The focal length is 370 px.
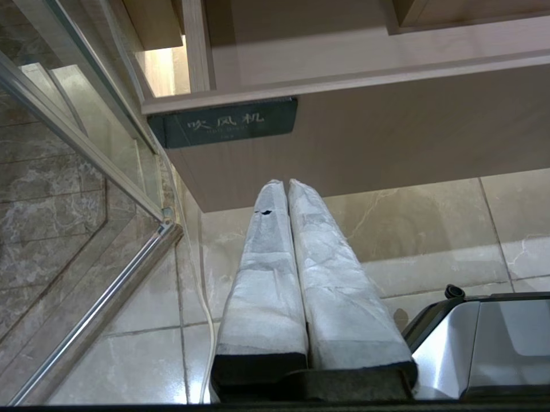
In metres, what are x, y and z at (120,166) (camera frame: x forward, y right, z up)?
(0.449, -0.194, 0.049)

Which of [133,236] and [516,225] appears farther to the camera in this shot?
[516,225]

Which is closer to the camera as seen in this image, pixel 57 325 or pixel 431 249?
pixel 57 325

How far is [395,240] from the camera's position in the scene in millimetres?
689

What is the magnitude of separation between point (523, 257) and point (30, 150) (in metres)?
0.927

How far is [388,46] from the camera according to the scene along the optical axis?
0.489m

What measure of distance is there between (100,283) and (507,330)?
569 millimetres

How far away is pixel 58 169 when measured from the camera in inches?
26.02

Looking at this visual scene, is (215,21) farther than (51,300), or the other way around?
(51,300)

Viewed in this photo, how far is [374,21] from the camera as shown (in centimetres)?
49.9

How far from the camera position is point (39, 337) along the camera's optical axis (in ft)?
1.860

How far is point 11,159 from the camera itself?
0.657 m

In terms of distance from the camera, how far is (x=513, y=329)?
0.415m

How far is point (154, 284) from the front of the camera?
62.8 centimetres

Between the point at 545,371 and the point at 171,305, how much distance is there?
51.1cm

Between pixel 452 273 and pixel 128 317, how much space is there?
0.572 meters

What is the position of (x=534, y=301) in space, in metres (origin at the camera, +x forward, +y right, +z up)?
(0.425, 0.284, -0.106)
